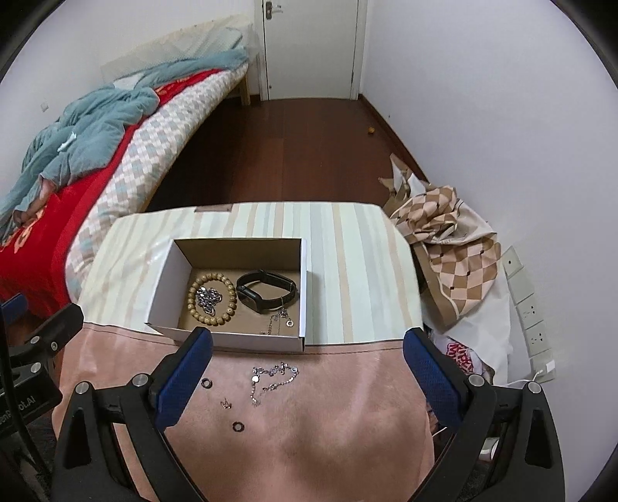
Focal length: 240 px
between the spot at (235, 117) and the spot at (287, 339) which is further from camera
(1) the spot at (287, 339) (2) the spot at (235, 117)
2
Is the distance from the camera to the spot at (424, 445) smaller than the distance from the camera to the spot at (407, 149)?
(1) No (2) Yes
2
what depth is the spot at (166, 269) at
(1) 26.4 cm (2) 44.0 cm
1
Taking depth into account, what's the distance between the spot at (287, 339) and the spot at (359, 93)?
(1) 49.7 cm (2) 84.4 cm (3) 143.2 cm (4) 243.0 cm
4
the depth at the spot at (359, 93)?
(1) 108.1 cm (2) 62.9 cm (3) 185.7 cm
3
